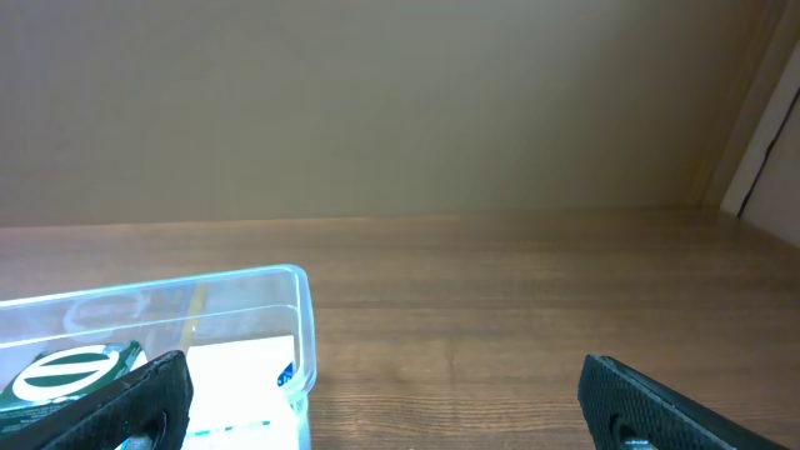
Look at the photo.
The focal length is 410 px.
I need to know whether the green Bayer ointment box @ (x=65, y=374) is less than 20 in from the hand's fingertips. yes
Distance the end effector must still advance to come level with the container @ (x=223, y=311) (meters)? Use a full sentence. The forward offset of the container @ (x=223, y=311) from the gripper's fingertips along the approach axis is 0.198 m.
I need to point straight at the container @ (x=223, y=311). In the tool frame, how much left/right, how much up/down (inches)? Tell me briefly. Shift 5.6 in to the left and 5.2 in down.
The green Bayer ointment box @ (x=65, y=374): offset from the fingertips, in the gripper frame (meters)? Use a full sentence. Go 0.217 m to the left, 0.127 m down and 0.124 m forward.
